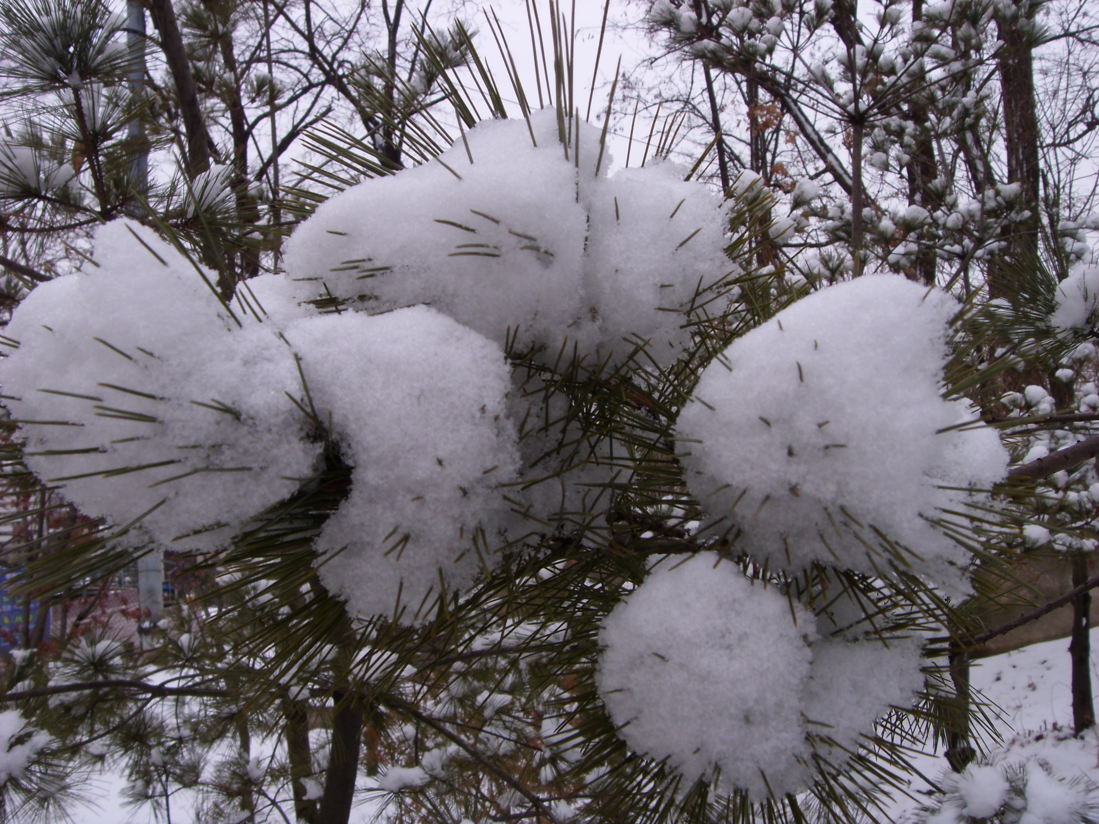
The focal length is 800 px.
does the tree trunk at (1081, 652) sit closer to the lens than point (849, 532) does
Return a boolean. False
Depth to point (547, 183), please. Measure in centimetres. The camera is 104.9 centimetres from point (547, 183).
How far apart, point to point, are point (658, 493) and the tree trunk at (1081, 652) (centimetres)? My estimate is 376.4 centimetres.
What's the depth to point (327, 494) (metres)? It's roughly 1.015 metres from the lens.
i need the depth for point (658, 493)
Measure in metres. Somewhere near 1.092 metres.
